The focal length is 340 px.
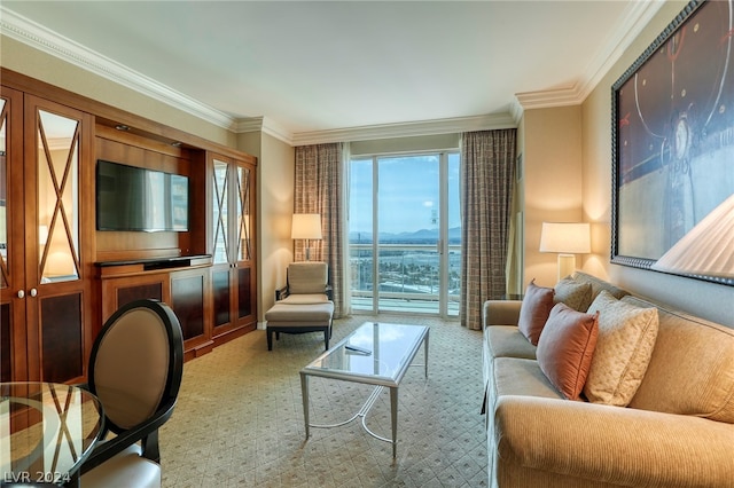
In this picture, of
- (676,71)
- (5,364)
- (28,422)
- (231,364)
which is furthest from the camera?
(231,364)

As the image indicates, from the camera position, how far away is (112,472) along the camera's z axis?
1.11 m

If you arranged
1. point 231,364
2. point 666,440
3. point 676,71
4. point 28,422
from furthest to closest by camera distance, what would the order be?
1. point 231,364
2. point 676,71
3. point 28,422
4. point 666,440

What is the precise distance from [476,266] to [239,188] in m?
3.14

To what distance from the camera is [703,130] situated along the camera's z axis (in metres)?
1.53

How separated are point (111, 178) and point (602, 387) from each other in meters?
3.68

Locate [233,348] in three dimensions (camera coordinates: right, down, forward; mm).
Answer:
(-1454, 1142, 3676)

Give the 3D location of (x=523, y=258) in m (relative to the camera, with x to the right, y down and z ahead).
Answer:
(1.72, 0.16, 3.71)

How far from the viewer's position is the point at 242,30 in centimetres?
243

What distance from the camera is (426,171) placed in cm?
488

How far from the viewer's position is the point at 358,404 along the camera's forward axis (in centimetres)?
246

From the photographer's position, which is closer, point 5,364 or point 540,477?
point 540,477

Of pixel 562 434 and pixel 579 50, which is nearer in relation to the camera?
pixel 562 434

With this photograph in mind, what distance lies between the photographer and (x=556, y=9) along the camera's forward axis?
7.34 ft

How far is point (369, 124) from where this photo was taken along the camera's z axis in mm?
4598

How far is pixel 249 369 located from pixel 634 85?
370 centimetres

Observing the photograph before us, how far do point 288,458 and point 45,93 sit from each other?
2837 millimetres

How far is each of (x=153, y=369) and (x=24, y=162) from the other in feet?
6.45

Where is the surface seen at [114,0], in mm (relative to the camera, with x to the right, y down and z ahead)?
(-1581, -1523, 2111)

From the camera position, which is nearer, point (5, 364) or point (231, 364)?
point (5, 364)

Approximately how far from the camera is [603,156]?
281cm

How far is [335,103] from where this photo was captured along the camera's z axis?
3826 mm

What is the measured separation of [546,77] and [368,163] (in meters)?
2.58
